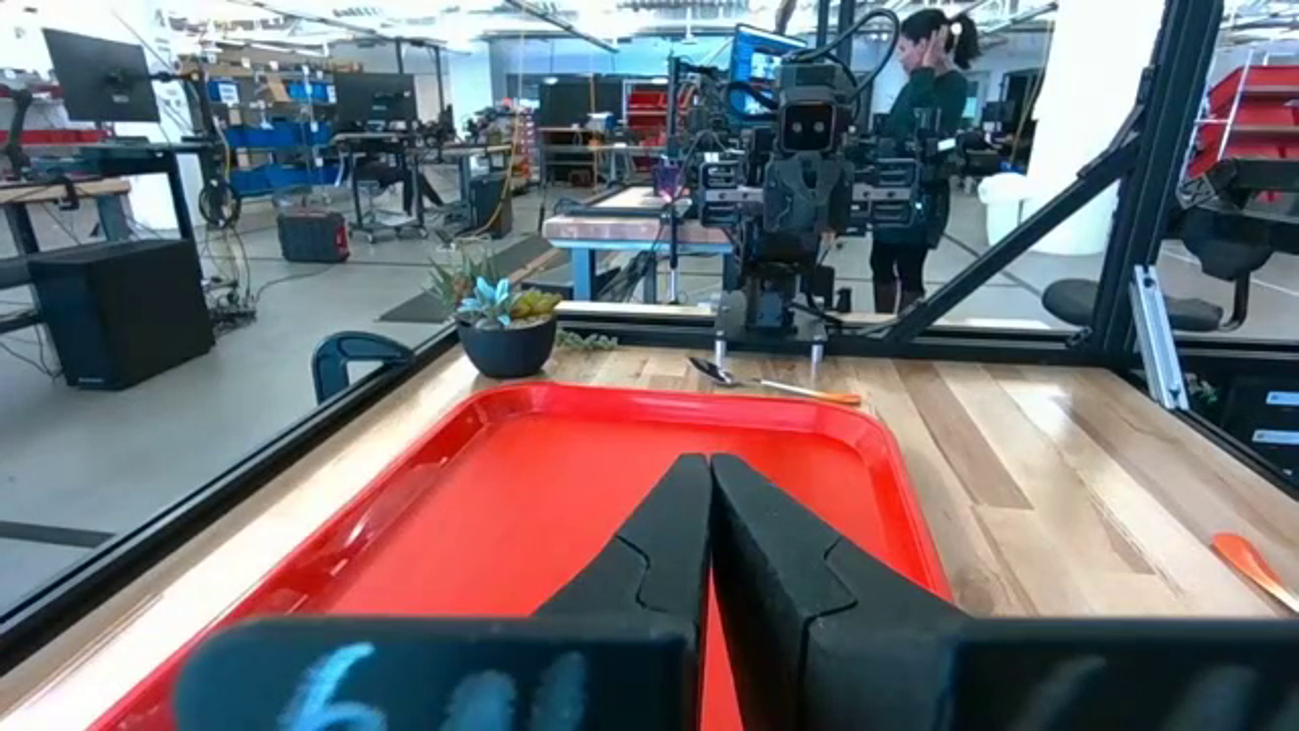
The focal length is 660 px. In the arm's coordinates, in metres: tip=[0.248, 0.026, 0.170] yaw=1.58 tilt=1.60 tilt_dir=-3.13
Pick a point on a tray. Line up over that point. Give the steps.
Tray: at (498, 504)
Where the gripper would land: below the picture
Error right in the picture ≈ -0.119 m
Error up in the picture ≈ 0.302 m
Picture right, in the arm's axes = (cos(yaw), sin(yaw)) = (cos(1.58), sin(1.58)) = (-0.009, 1.000)
Picture up, in the arm's axes = (-sin(yaw), cos(yaw)) = (-1.000, -0.009)
Move = error right × picture right + error up × picture up = -0.119 × (-0.009, 1.000) + 0.302 × (-1.000, -0.009) = (-0.301, -0.122) m
Goal = tip + move = (0.248, 0.026) + (-0.301, -0.122) = (-0.053, -0.096) m
Distance to move = √((-0.301)² + (-0.122)²) = 0.325 m
Lined up before the move (within 0.02 m)? 0.325 ≥ 0.02, so no
